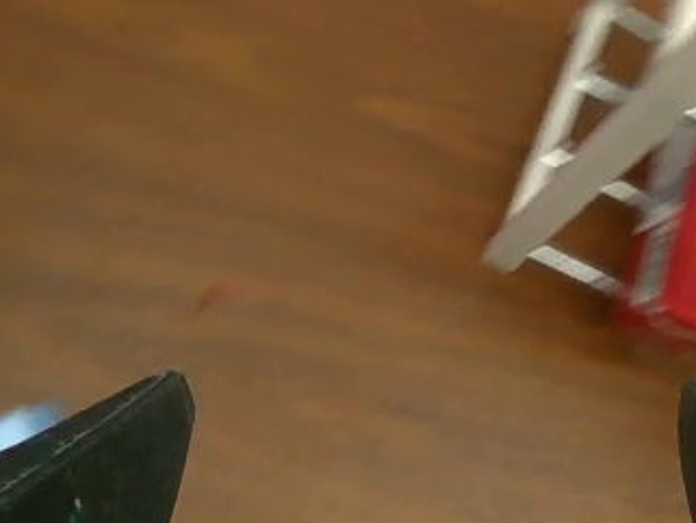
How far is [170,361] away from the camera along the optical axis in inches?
16.67

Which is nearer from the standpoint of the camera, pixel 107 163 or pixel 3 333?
pixel 3 333

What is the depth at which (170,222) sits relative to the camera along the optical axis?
446 millimetres

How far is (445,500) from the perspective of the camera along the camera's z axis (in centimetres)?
42.1

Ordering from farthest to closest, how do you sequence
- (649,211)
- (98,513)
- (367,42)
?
(367,42) > (649,211) > (98,513)

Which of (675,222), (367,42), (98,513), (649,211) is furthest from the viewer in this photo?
(367,42)

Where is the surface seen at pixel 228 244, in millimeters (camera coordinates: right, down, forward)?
(-59, -9, 447)

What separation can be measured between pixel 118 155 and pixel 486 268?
202mm

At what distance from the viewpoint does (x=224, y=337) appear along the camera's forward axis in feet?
1.414

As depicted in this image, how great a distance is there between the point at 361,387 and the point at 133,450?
30.8 centimetres

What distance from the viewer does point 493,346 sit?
0.450 metres

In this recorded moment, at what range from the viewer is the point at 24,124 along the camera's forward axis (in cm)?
45.1

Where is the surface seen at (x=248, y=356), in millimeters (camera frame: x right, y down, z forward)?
(-48, 47, 430)

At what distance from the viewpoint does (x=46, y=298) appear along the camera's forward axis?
42.5 centimetres

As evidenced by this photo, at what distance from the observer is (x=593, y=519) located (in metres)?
0.428

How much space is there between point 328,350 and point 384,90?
0.157 metres

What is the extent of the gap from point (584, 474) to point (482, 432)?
0.197ft

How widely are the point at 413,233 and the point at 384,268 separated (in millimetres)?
26

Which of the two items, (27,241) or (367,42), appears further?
(367,42)

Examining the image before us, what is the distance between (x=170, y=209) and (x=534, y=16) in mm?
256

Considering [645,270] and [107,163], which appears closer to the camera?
[645,270]

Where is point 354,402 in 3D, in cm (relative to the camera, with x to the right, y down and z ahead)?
(0.4, 7.1, 43.0)

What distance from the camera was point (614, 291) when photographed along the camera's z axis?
0.445m
